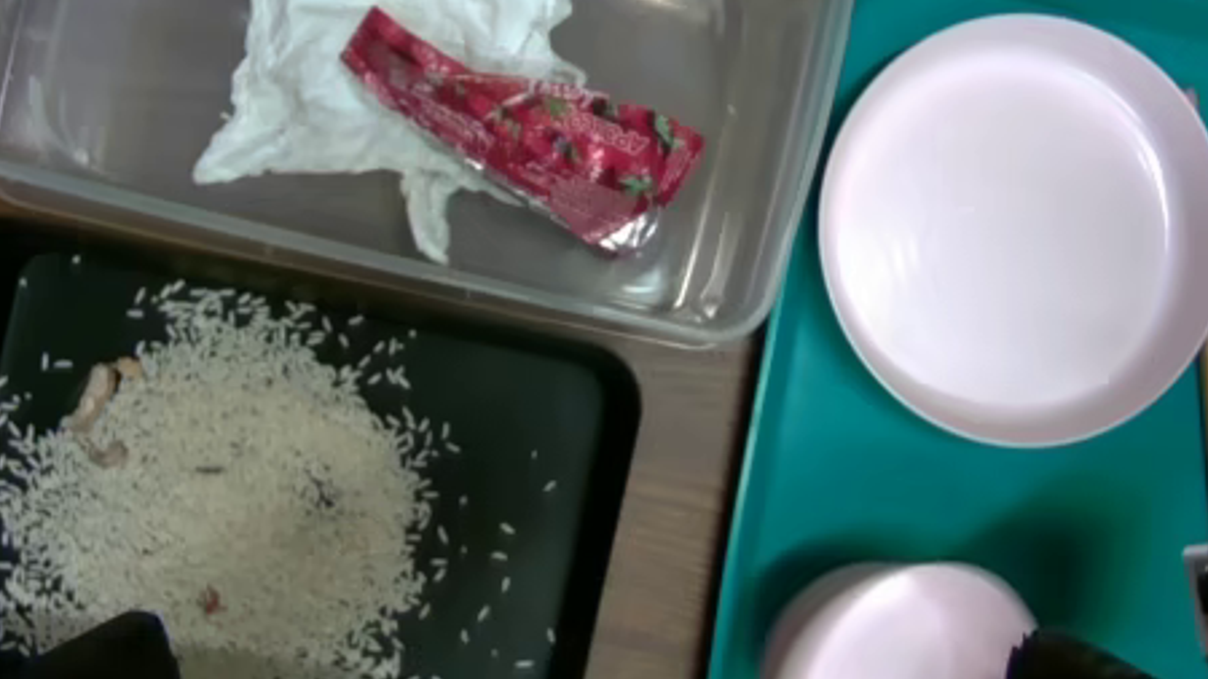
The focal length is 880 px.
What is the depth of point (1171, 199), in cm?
39.0
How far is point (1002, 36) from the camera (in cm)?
37.5
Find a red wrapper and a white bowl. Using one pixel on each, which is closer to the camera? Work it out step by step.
Red wrapper: at (597, 159), depth: about 33.8 cm
White bowl: at (1026, 207), depth: about 39.1 cm
Compare the depths: 33.8 < 39.1
Closer: red wrapper
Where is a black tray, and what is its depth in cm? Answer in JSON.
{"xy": [535, 395], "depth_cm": 37.5}
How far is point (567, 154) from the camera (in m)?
0.34
